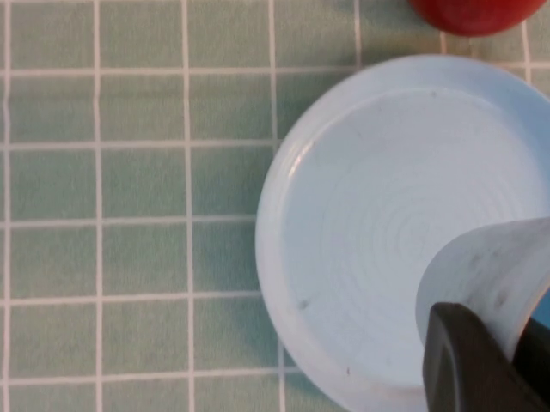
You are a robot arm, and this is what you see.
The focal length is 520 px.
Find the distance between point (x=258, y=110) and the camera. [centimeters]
around 31.4cm
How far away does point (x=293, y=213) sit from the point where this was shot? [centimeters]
around 30.6cm
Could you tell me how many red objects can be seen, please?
One
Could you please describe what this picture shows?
A dark gripper is at the lower right by a pale, cup-like object over a light-coloured round plate, with a shiny red object at the top and a green cloth with white grid lines underneath.
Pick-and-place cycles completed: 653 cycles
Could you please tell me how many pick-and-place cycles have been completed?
653 cycles
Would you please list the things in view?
Plate, cup-like object, red object, checked cloth, gripper
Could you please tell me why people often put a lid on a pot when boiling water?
A lid keeps the heat in, so the water boils sooner.
